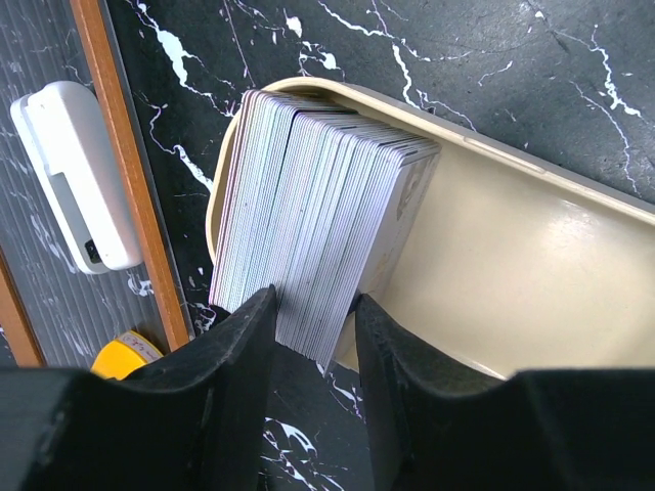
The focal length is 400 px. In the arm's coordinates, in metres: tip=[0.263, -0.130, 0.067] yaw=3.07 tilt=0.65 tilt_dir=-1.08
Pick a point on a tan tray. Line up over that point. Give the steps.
Tan tray: pixel (526, 268)
Where the gripper would land: (315, 299)
Error right in the image ≈ 0.074 m
Error up in the image ≈ 0.005 m
Image right, in the arm's axes = (cos(yaw), sin(yaw)) = (cos(3.07), sin(3.07)) = (-0.997, 0.072)
Image up, in the arm's axes = (-sin(yaw), cos(yaw)) = (-0.072, -0.997)
Move = error right × image right + error up × image up = 0.074 × (-0.997, 0.072) + 0.005 × (-0.072, -0.997) = (-0.074, 0.000) m
Target = tip + move = (0.263, -0.130) + (-0.074, 0.000) = (0.189, -0.130) m
Length of the move = √((-0.074)² + 0.000²) = 0.074 m
Already lined up (within 0.02 m)? 0.074 ≥ 0.02, so no
